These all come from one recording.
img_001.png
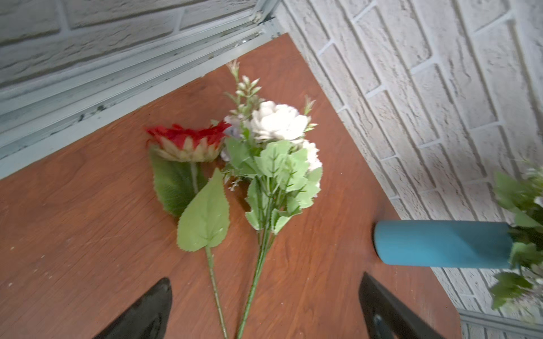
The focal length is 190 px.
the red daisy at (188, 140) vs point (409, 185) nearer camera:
red daisy at (188, 140)
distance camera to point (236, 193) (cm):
27.5
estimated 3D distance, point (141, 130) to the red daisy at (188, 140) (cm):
7.9
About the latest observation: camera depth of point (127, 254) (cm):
18.8
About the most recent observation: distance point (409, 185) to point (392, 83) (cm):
28.5
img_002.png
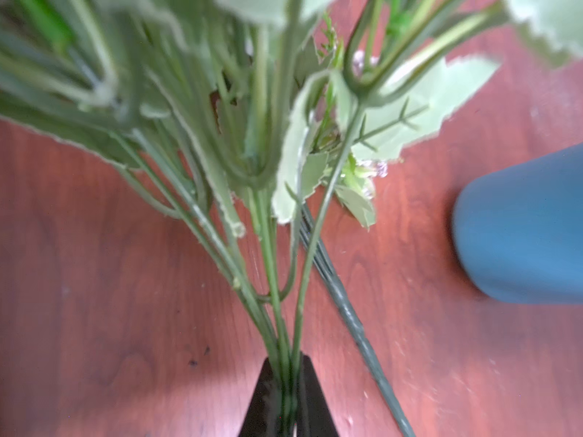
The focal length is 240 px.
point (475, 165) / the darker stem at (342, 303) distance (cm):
19.2
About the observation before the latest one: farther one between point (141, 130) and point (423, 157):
point (423, 157)
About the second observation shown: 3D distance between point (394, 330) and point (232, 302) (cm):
11.3
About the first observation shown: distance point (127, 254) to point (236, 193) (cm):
13.7
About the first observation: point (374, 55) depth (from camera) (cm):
41.7
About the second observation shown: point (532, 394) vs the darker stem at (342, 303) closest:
darker stem at (342, 303)
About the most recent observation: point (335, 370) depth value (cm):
14.8
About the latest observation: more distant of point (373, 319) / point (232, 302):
point (373, 319)
